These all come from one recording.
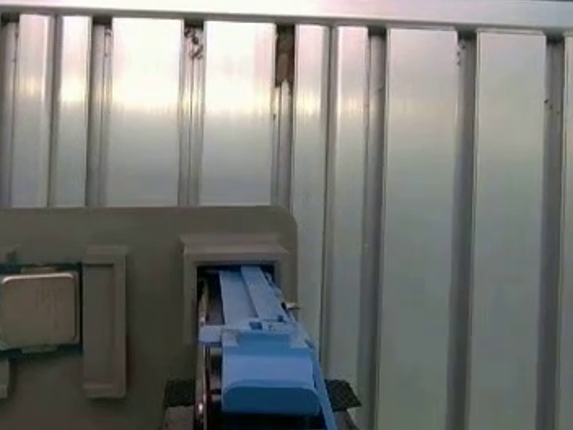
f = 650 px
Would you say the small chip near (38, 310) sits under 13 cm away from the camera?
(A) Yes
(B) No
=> (B)
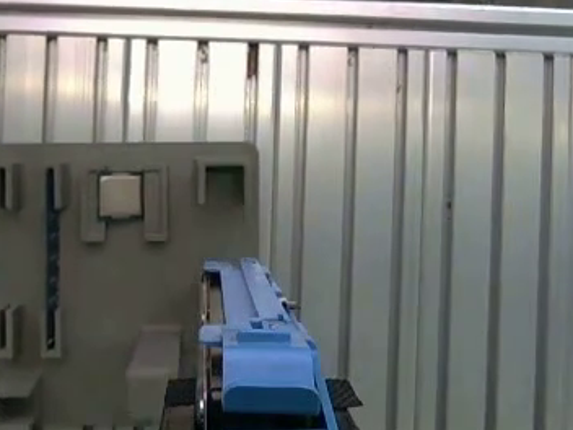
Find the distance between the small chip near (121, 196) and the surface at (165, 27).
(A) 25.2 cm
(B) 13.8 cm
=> (B)
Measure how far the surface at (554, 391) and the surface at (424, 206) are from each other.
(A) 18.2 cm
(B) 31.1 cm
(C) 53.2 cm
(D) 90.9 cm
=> (A)
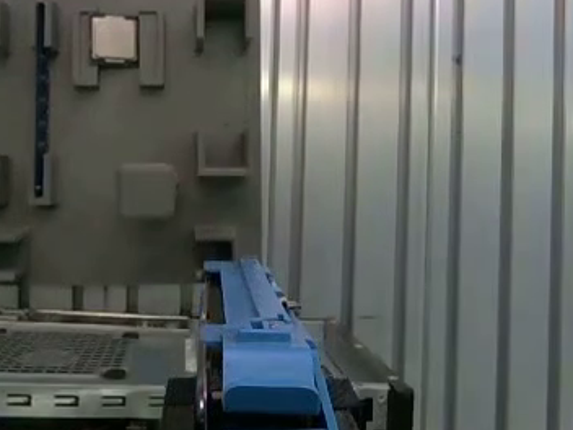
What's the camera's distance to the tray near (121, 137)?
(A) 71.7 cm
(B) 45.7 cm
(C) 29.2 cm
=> (B)
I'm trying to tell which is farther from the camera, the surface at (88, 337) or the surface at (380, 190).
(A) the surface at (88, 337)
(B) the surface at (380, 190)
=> (B)
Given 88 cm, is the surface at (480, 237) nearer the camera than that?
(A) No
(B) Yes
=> (B)
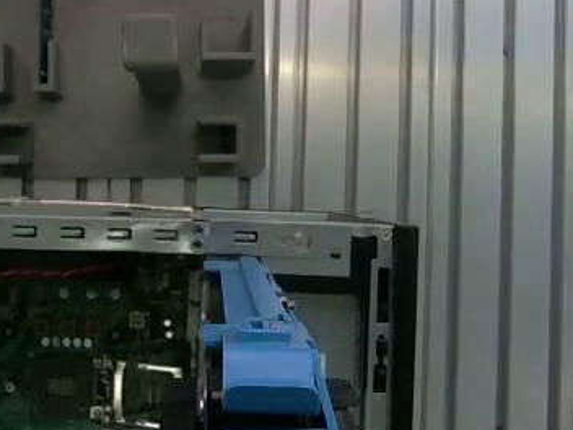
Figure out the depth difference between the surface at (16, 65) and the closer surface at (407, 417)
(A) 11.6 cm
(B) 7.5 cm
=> (A)
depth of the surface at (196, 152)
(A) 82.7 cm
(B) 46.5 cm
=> (B)
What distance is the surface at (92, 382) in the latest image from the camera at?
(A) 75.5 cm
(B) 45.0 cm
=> (B)
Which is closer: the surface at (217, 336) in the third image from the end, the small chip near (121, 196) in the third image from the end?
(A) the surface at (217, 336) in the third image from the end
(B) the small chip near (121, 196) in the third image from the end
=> (A)
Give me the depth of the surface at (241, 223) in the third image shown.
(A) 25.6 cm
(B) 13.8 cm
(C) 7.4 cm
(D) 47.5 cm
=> (D)
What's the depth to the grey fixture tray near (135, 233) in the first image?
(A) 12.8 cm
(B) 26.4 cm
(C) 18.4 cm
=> (B)
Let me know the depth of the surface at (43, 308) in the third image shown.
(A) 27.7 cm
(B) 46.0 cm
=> (B)
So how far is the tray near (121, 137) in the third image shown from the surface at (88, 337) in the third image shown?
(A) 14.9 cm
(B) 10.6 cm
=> (A)
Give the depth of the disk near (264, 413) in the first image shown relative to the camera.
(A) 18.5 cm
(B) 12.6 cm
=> (B)
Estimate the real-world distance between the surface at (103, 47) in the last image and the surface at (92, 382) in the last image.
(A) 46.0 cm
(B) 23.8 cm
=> (B)
